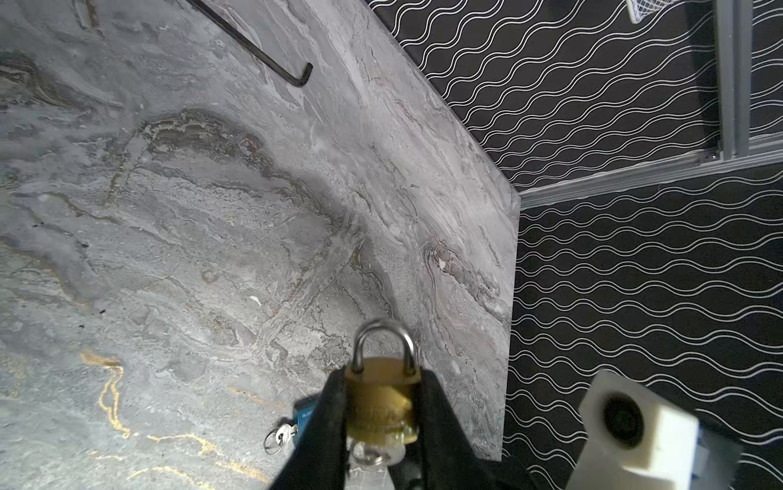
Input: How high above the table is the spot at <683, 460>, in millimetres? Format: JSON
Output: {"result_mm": 305}
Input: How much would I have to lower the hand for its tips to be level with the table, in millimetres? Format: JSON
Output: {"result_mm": 242}
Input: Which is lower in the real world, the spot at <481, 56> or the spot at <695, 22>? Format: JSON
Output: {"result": "spot at <481, 56>"}
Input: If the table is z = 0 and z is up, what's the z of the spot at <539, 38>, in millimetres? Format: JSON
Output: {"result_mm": 182}
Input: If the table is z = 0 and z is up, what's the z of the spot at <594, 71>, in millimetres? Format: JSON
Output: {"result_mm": 235}
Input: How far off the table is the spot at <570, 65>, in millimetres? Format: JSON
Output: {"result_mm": 206}
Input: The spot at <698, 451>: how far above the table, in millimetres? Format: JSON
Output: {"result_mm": 309}
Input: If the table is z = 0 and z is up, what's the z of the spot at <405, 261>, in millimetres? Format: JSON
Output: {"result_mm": 0}
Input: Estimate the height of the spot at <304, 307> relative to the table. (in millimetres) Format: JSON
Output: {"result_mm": 0}
